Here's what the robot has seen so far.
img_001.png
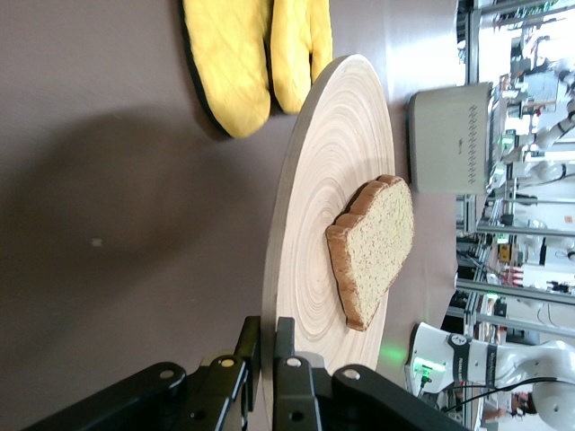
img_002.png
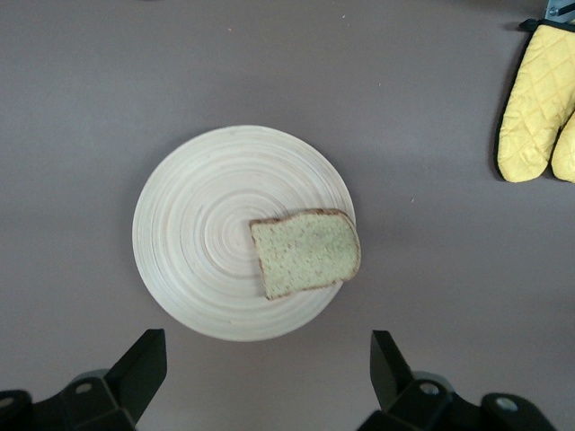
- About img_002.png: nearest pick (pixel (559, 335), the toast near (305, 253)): the toast near (305, 253)
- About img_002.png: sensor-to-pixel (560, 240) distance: 59.7 centimeters
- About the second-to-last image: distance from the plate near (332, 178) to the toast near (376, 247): 8.3 centimeters
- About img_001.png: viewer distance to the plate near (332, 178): 24.2 centimeters
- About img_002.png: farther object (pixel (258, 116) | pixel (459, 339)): pixel (459, 339)
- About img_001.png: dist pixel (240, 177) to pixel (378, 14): 49.5 centimeters
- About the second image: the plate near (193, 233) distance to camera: 48.0 centimeters
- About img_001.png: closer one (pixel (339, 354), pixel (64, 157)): pixel (64, 157)
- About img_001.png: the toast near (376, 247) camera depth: 29.1 centimeters
